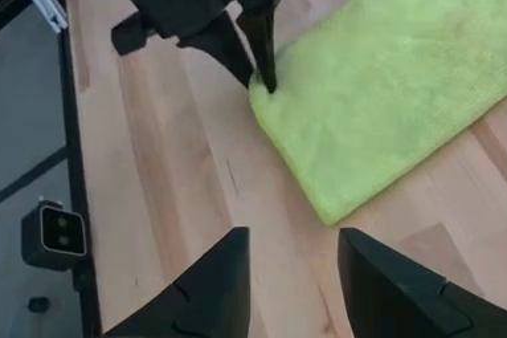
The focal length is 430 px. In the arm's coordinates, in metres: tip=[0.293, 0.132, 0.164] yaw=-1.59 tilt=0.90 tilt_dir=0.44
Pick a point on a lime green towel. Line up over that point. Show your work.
Lime green towel: at (475, 7)
Spot straight below the gripper: (428, 310)
Offset right in the image ≈ 0.061 m
Offset up in the image ≈ 0.201 m
Image right, in the arm's axes = (cos(yaw), sin(yaw)) = (cos(-1.59), sin(-1.59)) = (-0.019, -1.000)
Image up, in the arm's axes = (-sin(yaw), cos(yaw)) = (1.000, -0.019)
Move = offset right × image right + offset up × image up = 0.061 × (-0.019, -1.000) + 0.201 × (1.000, -0.019) = (0.200, -0.065) m
New position = tip + move = (0.293, 0.132) + (0.200, -0.065) = (0.493, 0.067) m
Distance to move = √(0.200² + (-0.065)²) = 0.210 m
Lined up to begin with (within 0.02 m)? 0.210 ≥ 0.02, so no
